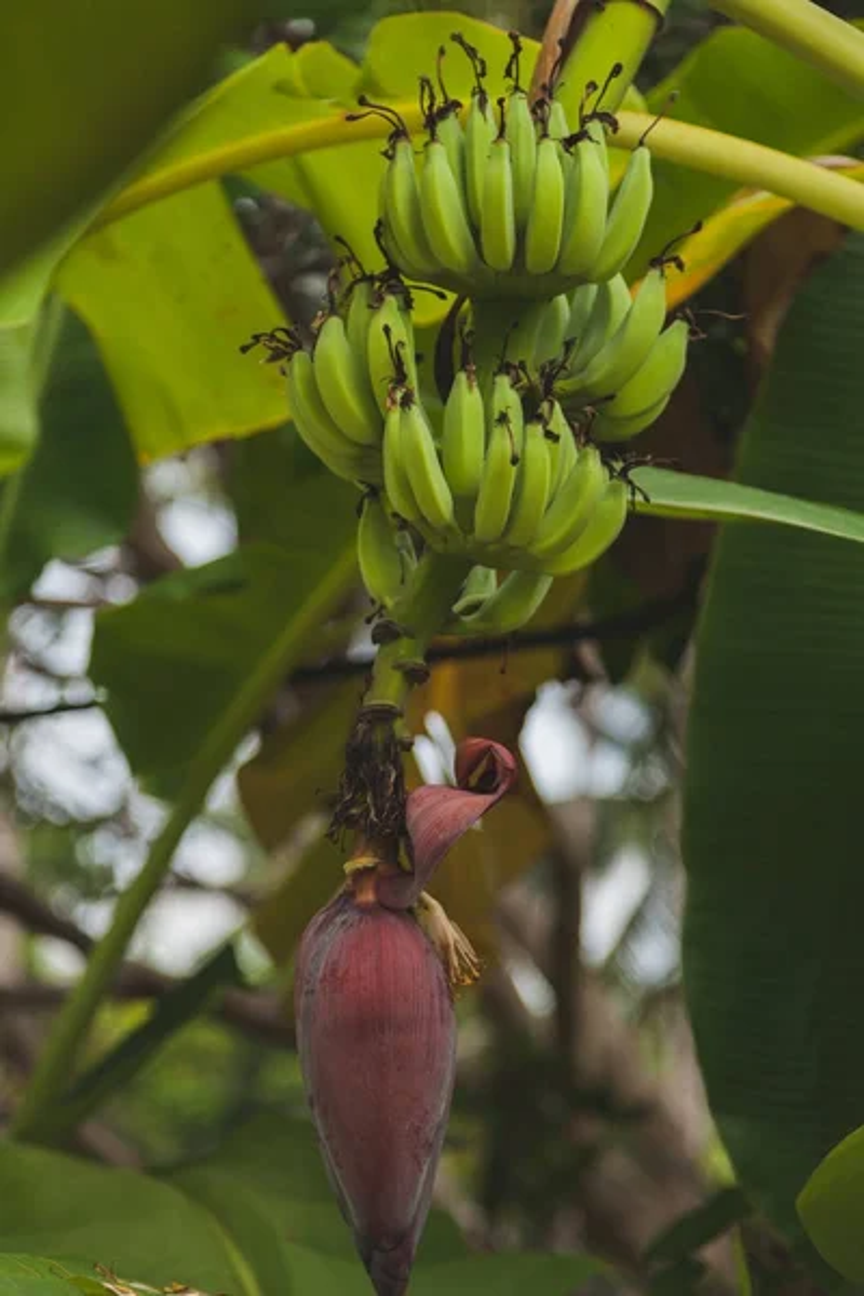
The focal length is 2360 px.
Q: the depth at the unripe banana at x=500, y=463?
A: About 5.4 feet
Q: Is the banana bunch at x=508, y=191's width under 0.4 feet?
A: No
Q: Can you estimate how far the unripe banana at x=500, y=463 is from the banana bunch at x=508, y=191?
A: About 0.7 feet
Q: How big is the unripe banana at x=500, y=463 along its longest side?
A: About 0.4 feet
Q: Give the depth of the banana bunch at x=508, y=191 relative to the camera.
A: About 5.6 feet
